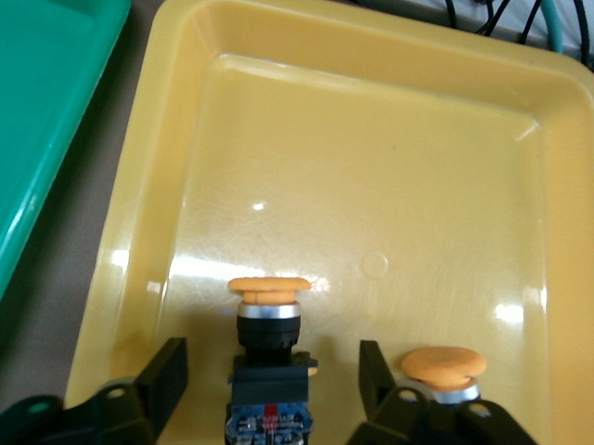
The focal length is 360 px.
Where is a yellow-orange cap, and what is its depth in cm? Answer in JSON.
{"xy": [446, 368], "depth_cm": 16.6}
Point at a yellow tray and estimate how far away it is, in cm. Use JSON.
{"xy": [399, 162], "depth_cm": 21.5}
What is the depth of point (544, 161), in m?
0.231
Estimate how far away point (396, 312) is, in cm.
19.6
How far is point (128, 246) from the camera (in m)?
0.152
